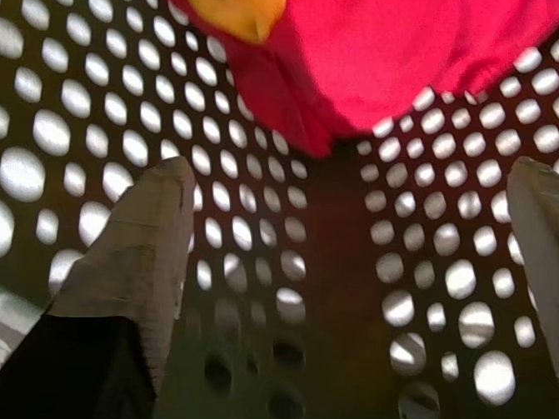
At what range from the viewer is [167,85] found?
0.33 meters

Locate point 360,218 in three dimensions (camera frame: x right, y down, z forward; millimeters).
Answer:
(54, 5, 363)

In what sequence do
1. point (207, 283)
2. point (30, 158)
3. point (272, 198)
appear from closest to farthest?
point (30, 158), point (207, 283), point (272, 198)

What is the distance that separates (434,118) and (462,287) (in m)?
0.14

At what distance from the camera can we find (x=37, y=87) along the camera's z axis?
0.27m

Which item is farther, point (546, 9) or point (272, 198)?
point (272, 198)

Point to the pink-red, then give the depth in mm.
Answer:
[406,37], 301 mm

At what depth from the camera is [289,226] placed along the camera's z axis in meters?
0.37

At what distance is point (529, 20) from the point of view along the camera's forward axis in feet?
1.02

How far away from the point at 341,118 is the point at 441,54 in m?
0.07

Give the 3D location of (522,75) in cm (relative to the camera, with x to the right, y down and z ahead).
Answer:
(15.0, -8.4, 32.4)

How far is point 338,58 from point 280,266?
133 mm

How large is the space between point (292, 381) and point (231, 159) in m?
0.14

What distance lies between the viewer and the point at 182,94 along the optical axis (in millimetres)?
339

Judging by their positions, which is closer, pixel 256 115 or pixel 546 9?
pixel 546 9

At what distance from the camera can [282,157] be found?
389 mm

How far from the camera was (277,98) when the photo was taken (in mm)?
361

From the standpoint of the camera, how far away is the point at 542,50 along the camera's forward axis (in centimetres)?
31.5
